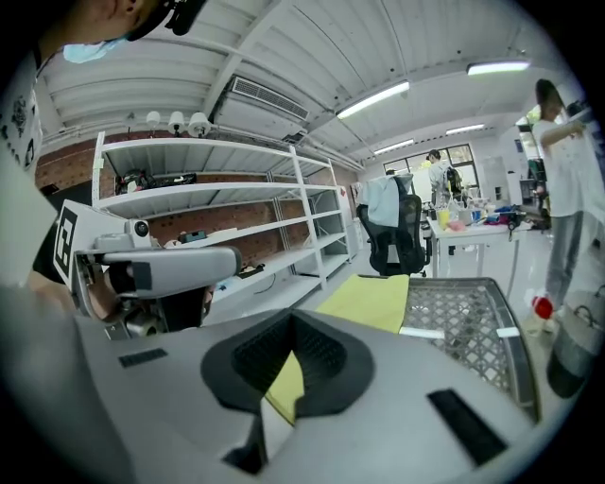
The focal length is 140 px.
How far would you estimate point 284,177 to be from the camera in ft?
7.793

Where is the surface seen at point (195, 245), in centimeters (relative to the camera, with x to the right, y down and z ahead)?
(-69.1, 2.4, 87.1)

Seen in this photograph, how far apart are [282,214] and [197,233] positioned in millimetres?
1491

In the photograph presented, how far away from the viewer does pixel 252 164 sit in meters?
1.648

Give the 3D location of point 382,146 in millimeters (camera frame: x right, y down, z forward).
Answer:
(2662, -2931, 3489)

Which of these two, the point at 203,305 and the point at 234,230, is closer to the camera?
the point at 203,305

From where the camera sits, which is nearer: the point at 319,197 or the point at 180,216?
the point at 180,216

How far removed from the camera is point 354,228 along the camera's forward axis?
118.03 inches

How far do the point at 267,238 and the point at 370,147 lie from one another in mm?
3957

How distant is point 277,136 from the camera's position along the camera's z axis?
7.006ft

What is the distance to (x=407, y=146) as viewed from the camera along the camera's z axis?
365.6 cm

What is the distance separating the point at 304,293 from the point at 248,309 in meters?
0.668

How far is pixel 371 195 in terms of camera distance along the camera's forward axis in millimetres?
952

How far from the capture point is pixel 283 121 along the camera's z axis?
69.46 inches

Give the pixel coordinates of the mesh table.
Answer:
[468, 326]

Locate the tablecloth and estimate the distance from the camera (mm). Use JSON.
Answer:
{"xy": [372, 298], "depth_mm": 453}

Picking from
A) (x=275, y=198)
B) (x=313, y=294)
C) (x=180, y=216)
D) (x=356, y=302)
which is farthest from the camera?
(x=275, y=198)

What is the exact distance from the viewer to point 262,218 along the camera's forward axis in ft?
6.750

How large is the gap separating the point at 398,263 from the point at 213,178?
2156 mm
